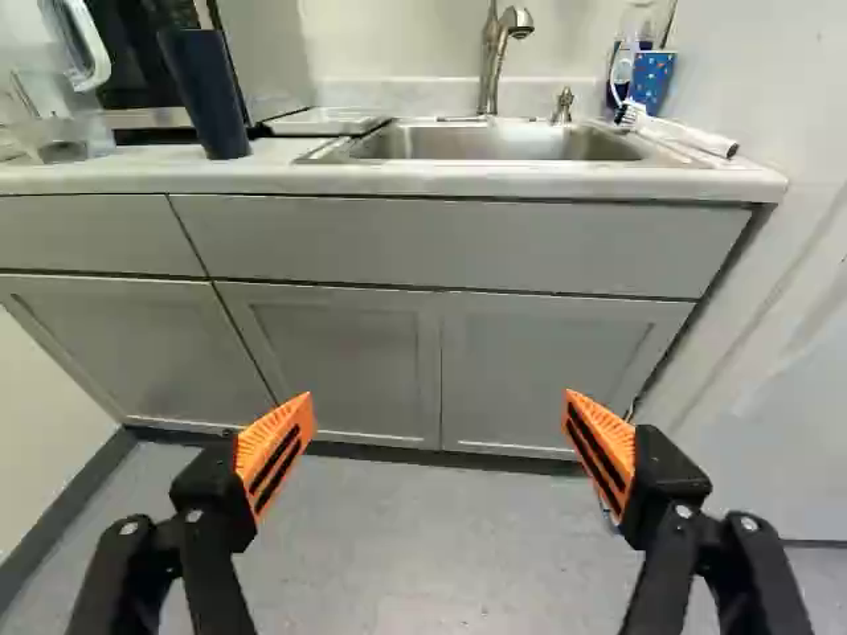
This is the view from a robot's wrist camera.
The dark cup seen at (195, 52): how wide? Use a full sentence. The span of the dark cup seen at (195, 52) from edge to edge is 0.074 metres.
